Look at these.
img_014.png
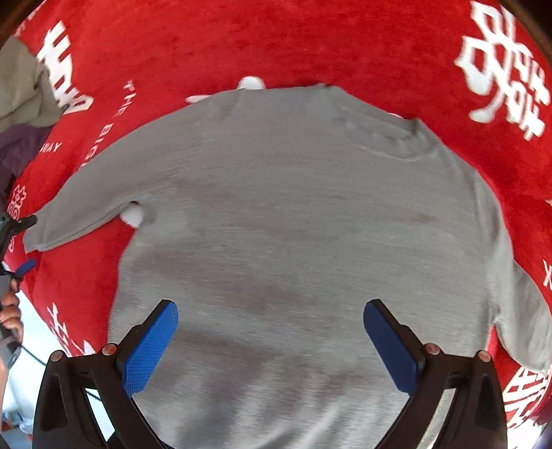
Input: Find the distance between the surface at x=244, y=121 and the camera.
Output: ~225 millimeters
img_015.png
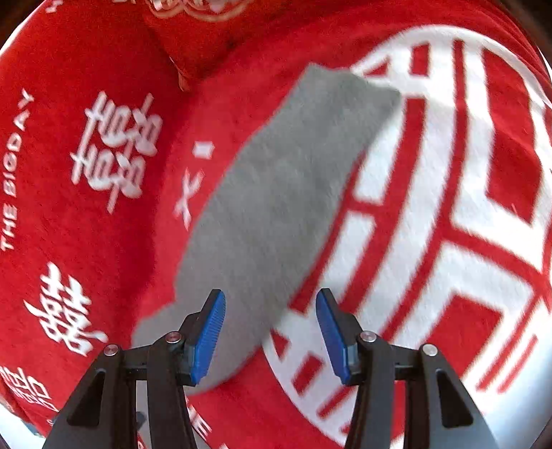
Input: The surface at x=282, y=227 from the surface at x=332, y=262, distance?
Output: ~45 millimeters
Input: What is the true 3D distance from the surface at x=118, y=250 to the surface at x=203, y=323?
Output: ~354 millimeters
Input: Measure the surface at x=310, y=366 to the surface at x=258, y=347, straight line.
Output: ~53 millimeters
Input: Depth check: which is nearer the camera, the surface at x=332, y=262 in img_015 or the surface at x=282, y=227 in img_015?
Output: the surface at x=332, y=262 in img_015
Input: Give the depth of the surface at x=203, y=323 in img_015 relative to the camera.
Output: ~85 millimeters
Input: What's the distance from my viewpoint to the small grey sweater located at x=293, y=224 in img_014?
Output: ~173 millimeters
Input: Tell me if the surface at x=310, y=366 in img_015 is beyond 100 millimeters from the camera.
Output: yes
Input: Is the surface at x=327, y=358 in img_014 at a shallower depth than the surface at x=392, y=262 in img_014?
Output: yes
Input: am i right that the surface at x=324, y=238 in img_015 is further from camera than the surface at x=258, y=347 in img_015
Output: no
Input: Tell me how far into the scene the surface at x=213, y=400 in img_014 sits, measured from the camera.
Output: ~142 millimeters
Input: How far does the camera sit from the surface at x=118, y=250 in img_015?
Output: ~327 millimeters
